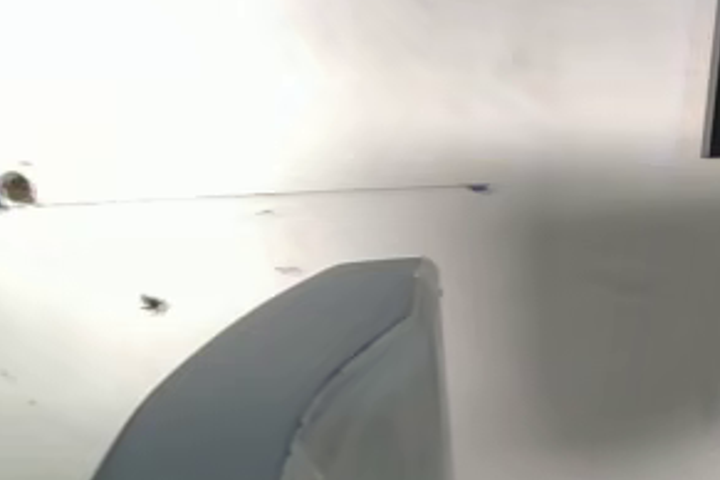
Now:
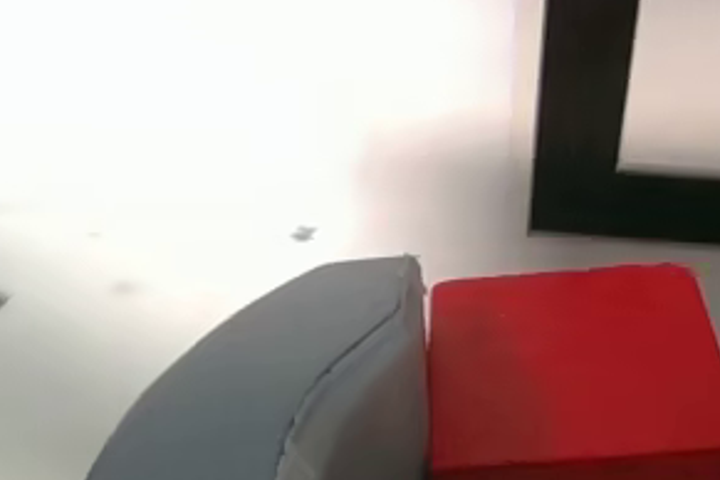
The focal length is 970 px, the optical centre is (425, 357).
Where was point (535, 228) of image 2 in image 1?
[711, 154]
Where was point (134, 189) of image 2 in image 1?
[308, 163]
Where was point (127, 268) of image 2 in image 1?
[296, 248]
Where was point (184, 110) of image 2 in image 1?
[365, 72]
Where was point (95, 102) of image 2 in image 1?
[272, 76]
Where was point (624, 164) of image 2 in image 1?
out of view
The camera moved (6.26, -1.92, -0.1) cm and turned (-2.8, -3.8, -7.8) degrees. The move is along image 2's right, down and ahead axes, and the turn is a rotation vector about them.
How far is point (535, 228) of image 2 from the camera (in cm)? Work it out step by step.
Match in image 1: (711, 154)
Lens distortion: small
With the camera's turn undone = (711, 154) rotated by (2.8, 3.8, 7.8) degrees = (815, 146)
Shift in x = 815 − 535 = 280 px
Pixels from centre = 815 − 425 = 390 px
Depth = (focal length × move right − pixels from centre × move ahead) / shift = (970 × 6.26 − 390 × (-0.1)) / 280 = (6072.2 − (-39)) / 280 = 6111.2 / 280 = 21.8 cm
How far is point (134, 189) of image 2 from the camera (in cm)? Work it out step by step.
Match in image 1: (308, 163)
Lens distortion: small
With the camera's turn undone = (308, 163) rotated by (2.8, 3.8, 7.8) degrees = (402, 105)
Shift in x = 402 − 134 = 268 px
Pixels from centre = 402 − 425 = -23 px
Depth = (focal length × move right − pixels from centre × move ahead) / shift = (970 × 6.26 − (-23) × (-0.1)) / 268 = (6072.2 − 2.3) / 268 = 6069.9 / 268 = 22.6 cm
